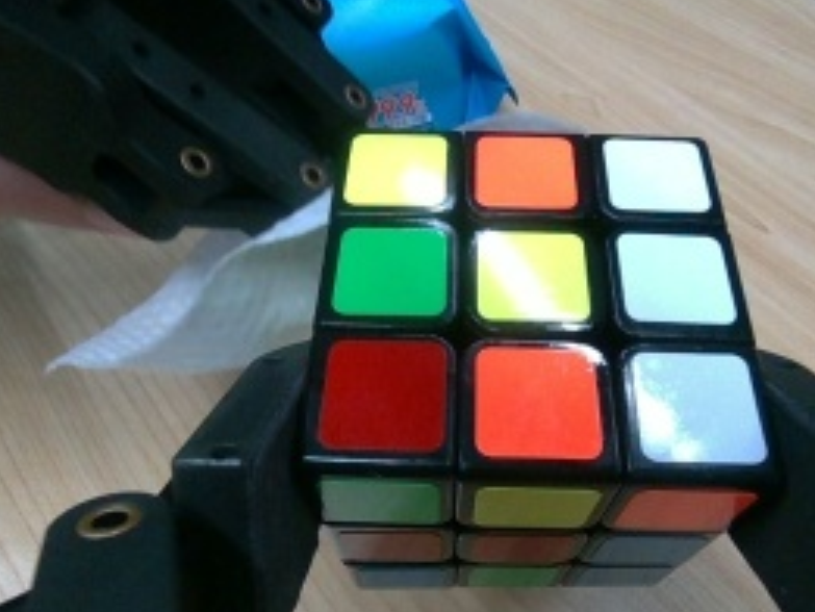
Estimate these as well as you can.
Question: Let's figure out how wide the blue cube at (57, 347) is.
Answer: Blue cube not found.

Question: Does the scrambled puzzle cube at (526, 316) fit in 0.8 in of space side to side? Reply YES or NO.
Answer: NO.

